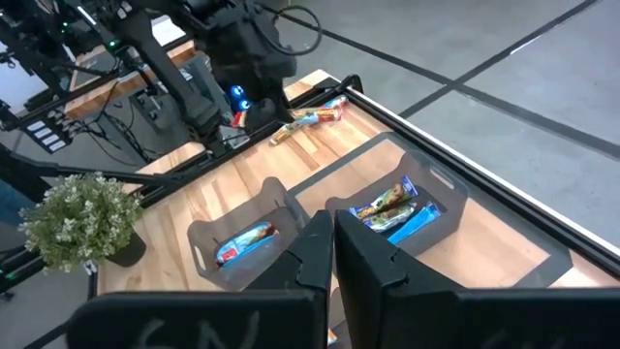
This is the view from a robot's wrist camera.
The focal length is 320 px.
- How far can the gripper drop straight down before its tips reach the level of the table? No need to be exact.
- 40 cm
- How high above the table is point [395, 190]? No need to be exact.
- 3 cm
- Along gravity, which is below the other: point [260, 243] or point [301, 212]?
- point [301, 212]
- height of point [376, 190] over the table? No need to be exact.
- 4 cm
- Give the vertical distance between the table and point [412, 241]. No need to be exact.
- 2 cm
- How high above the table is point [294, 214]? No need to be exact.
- 0 cm
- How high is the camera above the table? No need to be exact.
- 49 cm
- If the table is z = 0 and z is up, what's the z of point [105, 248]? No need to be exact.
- 12 cm
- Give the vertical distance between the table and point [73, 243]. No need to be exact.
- 15 cm
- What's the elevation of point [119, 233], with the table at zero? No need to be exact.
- 12 cm
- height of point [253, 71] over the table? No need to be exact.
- 28 cm
